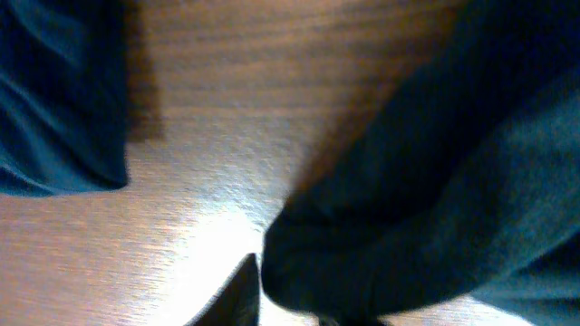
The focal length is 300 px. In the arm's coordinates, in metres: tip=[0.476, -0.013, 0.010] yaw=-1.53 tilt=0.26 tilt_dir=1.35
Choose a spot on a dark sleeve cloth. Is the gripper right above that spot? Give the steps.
Dark sleeve cloth: pixel (63, 96)
Where the gripper would land: (293, 252)
Offset right in the picture ≈ -0.064 m
Offset up in the picture ≈ 0.054 m
Picture right, in the arm's axes = (cos(yaw), sin(yaw)) = (cos(-1.53), sin(-1.53)) = (0.041, -0.999)
Picture up, in the arm's axes = (-sin(yaw), cos(yaw)) = (0.999, 0.041)
Move = offset right · picture right + offset up · picture up = -0.064 · (0.041, -0.999) + 0.054 · (0.999, 0.041) = (0.051, 0.066) m
Target = tip + move = (0.476, -0.013) + (0.051, 0.066) = (0.527, 0.053) m
Distance to move = √(0.051² + 0.066²) = 0.083 m
Lined up (within 0.02 m)? 0.083 ≥ 0.02, so no
